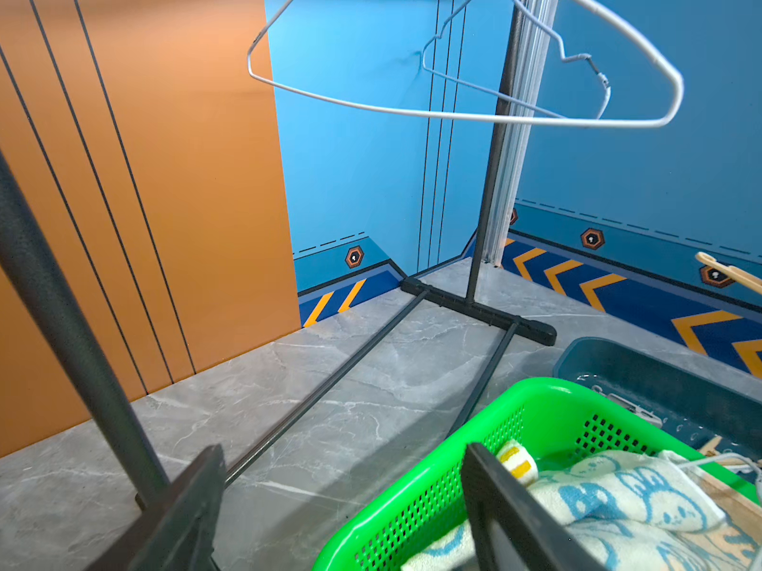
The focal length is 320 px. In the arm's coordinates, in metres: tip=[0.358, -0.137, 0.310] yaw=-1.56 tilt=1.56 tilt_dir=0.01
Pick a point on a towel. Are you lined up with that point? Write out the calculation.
Towel: pixel (452, 552)
Going straight down, the gripper lands: below the image
Gap right in the image ≈ 0.080 m
Gap up in the image ≈ 0.071 m
Image right, in the arm's axes = (cos(yaw), sin(yaw)) = (cos(-1.56), sin(-1.56)) = (0.011, -1.000)
Image up, in the arm's axes = (-sin(yaw), cos(yaw)) = (1.000, 0.011)
Move = gap right · image right + gap up · image up = 0.080 · (0.011, -1.000) + 0.071 · (1.000, 0.011) = (0.072, -0.079) m
New position = tip + move = (0.358, -0.137) + (0.072, -0.079) = (0.430, -0.216) m
Length of the move = √(0.072² + (-0.079)²) = 0.107 m
Lined up (within 0.02 m)? 0.107 ≥ 0.02, so no
